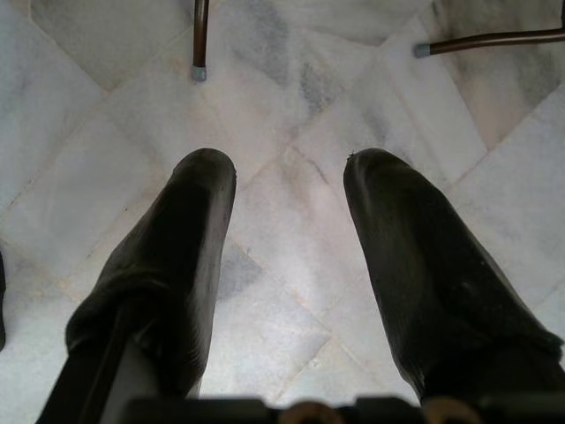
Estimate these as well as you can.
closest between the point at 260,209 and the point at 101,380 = point at 101,380
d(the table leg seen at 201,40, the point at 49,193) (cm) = 35.6
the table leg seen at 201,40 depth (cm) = 59.4
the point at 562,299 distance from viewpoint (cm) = 80.0
